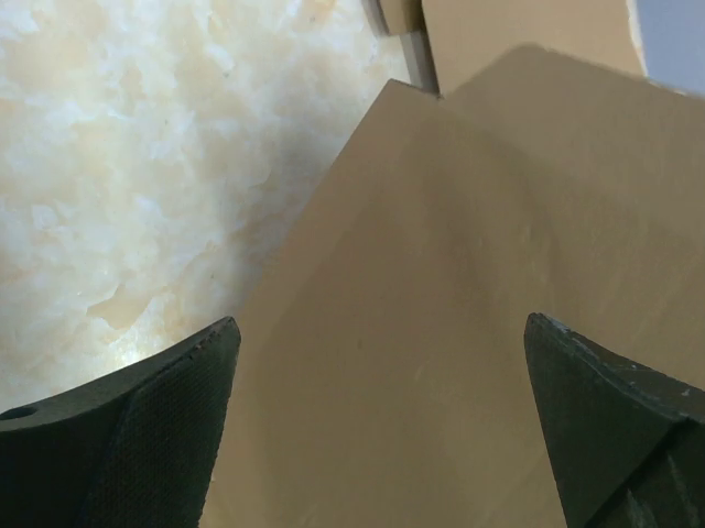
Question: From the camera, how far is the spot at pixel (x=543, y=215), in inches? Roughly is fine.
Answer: about 8 inches

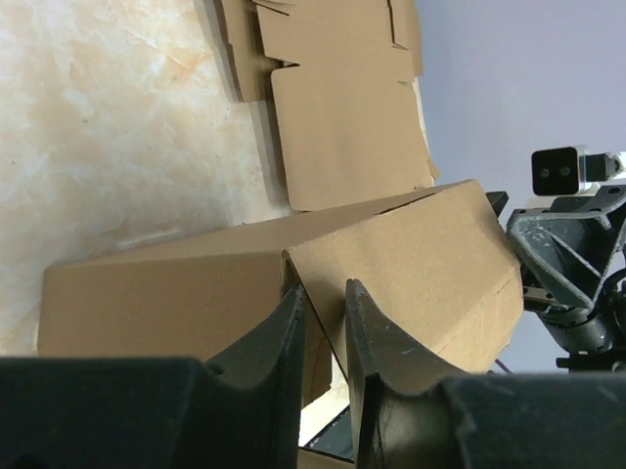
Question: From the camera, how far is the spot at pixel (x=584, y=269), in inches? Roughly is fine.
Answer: about 10 inches

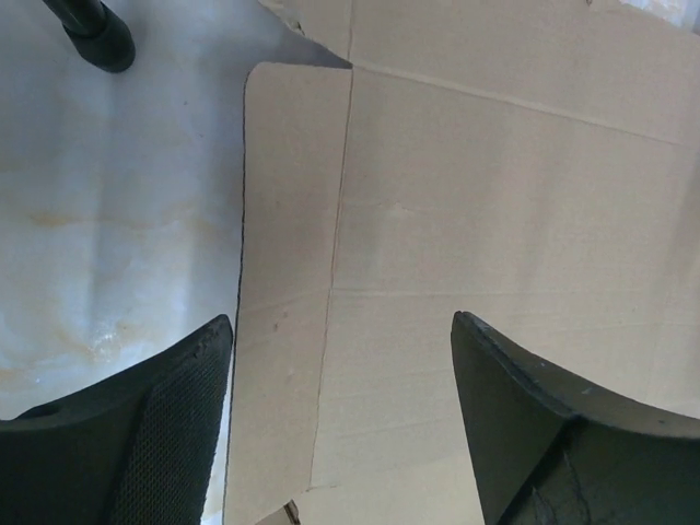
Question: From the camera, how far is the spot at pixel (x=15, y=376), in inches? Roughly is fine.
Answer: about 8 inches

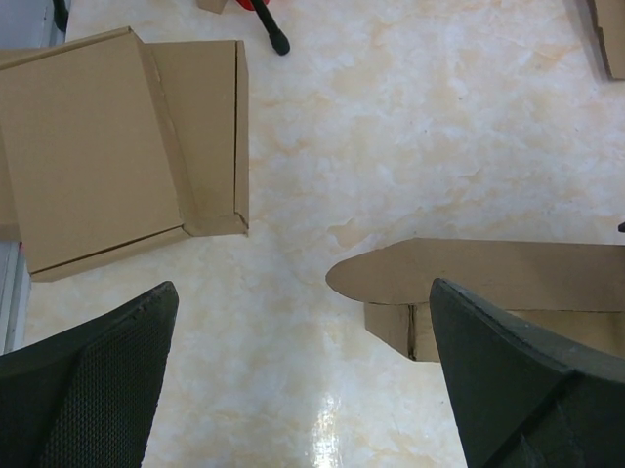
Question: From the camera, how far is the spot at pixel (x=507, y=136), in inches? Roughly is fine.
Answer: about 18 inches

